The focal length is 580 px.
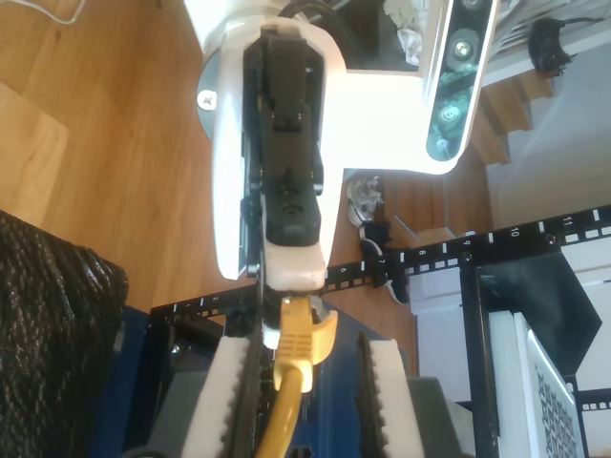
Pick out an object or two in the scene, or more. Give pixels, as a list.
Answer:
- plug (298, 338)

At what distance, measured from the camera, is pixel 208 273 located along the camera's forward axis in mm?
2063

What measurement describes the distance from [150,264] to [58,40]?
0.714 m

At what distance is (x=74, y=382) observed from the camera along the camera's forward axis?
587 mm

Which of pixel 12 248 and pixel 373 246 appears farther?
pixel 373 246

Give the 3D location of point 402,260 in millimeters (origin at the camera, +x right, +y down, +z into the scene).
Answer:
(90, 33, 583)

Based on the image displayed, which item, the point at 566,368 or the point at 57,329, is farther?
the point at 566,368

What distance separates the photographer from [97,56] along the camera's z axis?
182.6cm

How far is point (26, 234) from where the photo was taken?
0.570m

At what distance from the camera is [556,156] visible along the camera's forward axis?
347.9cm

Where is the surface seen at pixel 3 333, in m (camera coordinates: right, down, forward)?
(-0.280, 0.097, 0.530)

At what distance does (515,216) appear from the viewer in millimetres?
3465

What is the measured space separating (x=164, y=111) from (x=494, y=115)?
2346 millimetres

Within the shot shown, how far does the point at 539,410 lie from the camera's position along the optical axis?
52.1 cm

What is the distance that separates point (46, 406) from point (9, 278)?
0.128 m

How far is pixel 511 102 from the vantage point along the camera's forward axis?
357.2cm

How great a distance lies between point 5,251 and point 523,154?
3.495 metres

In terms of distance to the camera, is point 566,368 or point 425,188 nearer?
point 566,368
